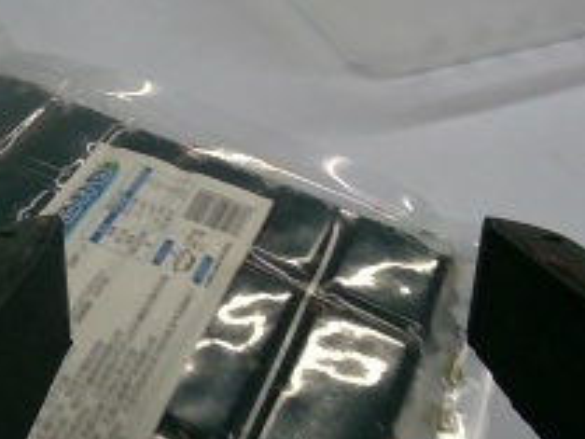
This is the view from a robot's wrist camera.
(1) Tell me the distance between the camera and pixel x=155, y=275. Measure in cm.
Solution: In camera coordinates, pixel x=155, y=275 has a depth of 16.2 cm.
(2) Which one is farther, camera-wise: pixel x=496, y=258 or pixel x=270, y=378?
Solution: Between pixel x=496, y=258 and pixel x=270, y=378, the one lying at greater depth is pixel x=270, y=378.
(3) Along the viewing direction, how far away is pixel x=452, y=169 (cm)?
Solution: From the look of it, pixel x=452, y=169 is 23.9 cm from the camera.
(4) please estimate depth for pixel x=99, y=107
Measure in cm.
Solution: The distance between the lens and pixel x=99, y=107 is 22.5 cm.
